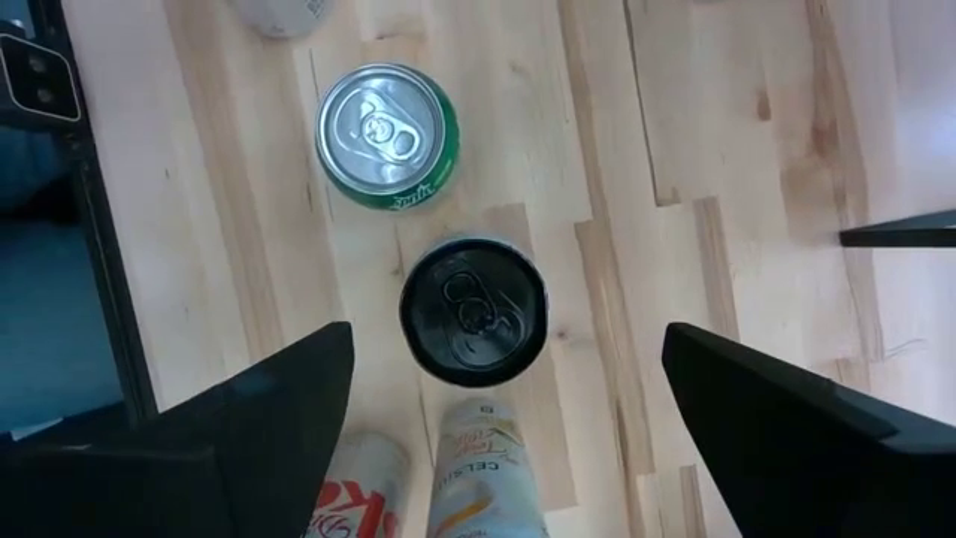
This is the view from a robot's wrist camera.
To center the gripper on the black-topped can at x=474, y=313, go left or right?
left
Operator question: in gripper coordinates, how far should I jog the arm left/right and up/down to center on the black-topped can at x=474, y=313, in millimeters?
left: 11; down: 23
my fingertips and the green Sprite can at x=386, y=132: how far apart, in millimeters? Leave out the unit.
129
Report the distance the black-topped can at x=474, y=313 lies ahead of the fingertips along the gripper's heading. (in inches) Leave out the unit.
2.5
